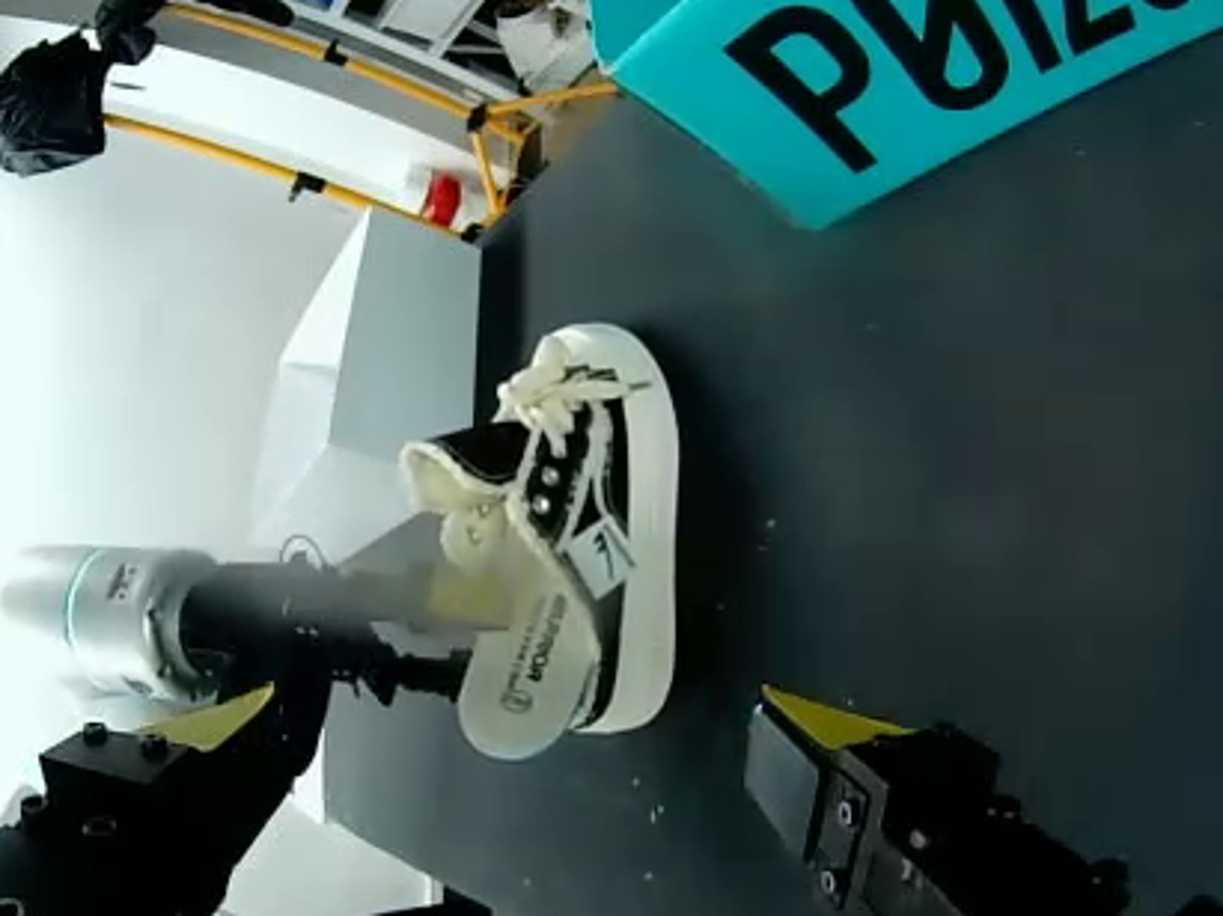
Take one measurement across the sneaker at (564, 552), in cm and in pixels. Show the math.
Real size ≈ 19.2 cm
Opposite edges: (523, 374), (605, 731)
Apparent size = sqrt((605 - 523)^2 + (731 - 374)^2) = 366 px
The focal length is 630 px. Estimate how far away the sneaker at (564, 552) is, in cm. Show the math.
Distance = focal length * real size / apparent size = 630 * 19.2 / 366 = 33.0 cm
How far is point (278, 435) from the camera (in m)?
0.888
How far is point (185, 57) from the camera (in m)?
1.642
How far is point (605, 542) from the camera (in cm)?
30.9
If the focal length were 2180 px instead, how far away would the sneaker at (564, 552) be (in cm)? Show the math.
Distance = focal length * real size / apparent size = 2180 * 19.2 / 366 = 114.4 cm
